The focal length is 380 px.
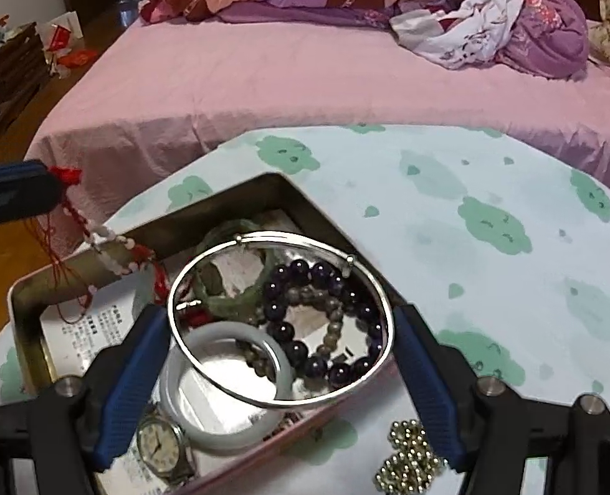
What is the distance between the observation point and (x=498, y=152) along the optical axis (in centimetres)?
33.7

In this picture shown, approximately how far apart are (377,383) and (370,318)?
0.136ft

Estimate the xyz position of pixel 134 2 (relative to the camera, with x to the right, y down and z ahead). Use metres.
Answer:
(-1.694, -2.459, 2.983)

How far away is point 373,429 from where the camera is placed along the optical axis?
0.647ft

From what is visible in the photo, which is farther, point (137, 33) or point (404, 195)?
point (137, 33)

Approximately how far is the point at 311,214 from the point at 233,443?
149mm

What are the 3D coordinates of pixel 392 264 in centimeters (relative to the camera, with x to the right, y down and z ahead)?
(6.2, 1.3, 26.8)

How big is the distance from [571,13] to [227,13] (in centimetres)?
106.1

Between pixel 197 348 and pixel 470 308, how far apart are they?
0.179 meters

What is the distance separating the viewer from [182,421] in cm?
18.1

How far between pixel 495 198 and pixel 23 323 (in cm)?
36.7

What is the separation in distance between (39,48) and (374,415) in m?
2.476

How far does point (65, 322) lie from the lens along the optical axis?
21.3 centimetres

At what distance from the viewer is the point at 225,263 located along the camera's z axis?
0.861 ft

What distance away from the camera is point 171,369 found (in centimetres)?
20.2

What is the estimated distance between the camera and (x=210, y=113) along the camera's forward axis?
66.4 cm

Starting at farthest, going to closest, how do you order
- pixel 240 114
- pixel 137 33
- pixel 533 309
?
pixel 137 33, pixel 240 114, pixel 533 309

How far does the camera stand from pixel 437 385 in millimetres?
82

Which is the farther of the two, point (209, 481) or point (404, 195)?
point (404, 195)

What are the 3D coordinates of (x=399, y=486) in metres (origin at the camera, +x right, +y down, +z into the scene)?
(0.052, 0.127, 0.169)

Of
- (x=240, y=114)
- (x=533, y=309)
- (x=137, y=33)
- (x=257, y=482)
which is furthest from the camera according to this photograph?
(x=137, y=33)

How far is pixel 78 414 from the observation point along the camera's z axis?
66mm

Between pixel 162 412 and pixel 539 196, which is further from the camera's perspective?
pixel 539 196
